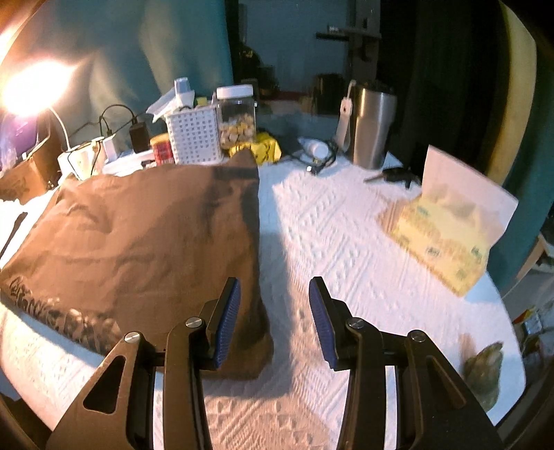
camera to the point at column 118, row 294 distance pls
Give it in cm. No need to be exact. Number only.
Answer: 17
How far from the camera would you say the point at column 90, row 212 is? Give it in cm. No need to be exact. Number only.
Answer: 27
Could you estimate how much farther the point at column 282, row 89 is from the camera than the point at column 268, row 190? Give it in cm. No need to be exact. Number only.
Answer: 18
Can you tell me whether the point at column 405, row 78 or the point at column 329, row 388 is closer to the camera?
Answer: point at column 329, row 388
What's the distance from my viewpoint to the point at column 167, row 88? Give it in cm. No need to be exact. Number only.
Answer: 34
